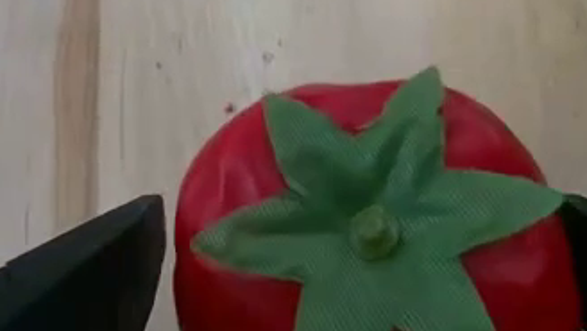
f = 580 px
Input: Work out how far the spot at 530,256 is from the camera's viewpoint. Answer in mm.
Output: Looks like 77 mm.
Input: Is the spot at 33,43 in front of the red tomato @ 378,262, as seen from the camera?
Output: No
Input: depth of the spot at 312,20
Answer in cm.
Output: 15.7 cm, roughly.
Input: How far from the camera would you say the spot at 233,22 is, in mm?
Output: 158 mm.
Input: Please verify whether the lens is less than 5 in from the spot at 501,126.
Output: Yes
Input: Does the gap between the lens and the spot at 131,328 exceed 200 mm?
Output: No
